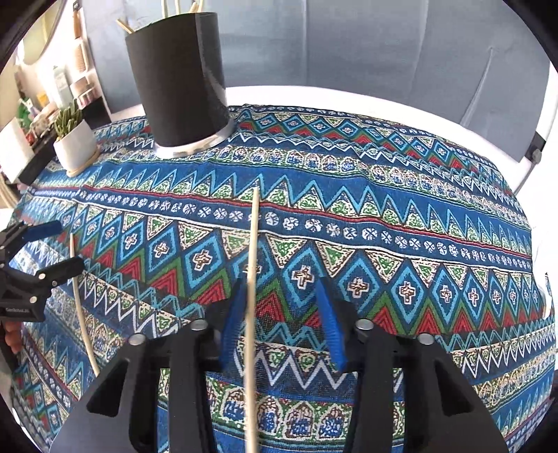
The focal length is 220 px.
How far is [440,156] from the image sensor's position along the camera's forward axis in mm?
221

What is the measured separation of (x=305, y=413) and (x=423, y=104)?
483 millimetres

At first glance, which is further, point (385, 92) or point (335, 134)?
point (385, 92)

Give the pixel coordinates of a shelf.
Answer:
[42,105]

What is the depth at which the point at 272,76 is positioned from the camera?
331 millimetres

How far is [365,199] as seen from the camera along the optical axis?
17.1cm

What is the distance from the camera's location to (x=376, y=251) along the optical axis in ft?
0.469

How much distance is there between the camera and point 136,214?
171 millimetres

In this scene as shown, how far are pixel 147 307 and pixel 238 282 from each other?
0.238 feet

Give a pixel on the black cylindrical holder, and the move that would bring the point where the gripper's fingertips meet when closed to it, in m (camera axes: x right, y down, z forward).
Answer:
[181,87], offset (-0.098, -0.182, 0.035)

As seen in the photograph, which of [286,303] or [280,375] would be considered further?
[286,303]

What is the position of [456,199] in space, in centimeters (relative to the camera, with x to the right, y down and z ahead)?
(19.5, -3.6, 17.3)

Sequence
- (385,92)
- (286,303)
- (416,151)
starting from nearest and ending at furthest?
(286,303) < (416,151) < (385,92)

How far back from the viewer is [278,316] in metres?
0.120

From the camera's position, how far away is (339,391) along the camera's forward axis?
91 mm

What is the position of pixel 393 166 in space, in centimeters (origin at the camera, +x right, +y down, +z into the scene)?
(12.3, -7.0, 19.7)

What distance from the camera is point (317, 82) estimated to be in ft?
1.066

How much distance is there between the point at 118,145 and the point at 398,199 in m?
0.407

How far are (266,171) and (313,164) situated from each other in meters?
0.047
